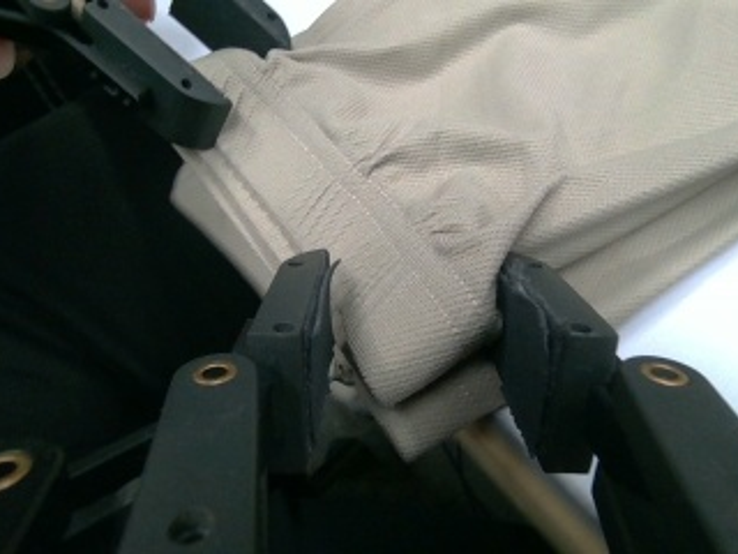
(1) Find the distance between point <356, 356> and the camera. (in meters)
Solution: 0.096 meters
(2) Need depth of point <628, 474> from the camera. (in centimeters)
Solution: 6.0 centimeters
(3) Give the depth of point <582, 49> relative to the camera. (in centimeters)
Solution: 16.0 centimeters
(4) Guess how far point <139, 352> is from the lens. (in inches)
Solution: 10.2 inches
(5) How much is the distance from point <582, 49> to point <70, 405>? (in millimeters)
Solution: 261 millimeters
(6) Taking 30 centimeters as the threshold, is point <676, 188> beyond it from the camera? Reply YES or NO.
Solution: NO
